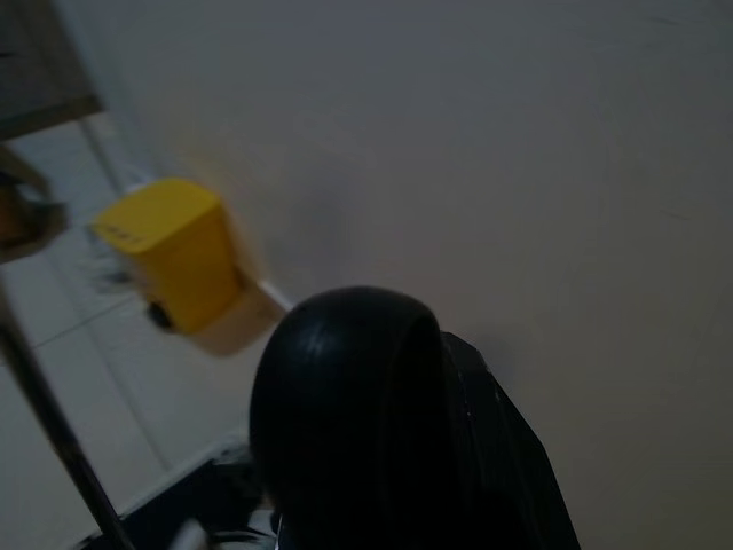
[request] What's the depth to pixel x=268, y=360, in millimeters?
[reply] I'd say 67 millimeters.
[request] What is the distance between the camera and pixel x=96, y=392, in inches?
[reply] That's 35.7 inches.
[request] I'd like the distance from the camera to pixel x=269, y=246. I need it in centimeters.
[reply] 82.2 centimeters or so.
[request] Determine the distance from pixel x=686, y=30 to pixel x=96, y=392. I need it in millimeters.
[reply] Roughly 1030 millimeters.
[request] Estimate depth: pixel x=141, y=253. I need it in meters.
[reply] Roughly 0.838 meters.
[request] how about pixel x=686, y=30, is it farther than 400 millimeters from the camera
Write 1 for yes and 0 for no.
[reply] 0
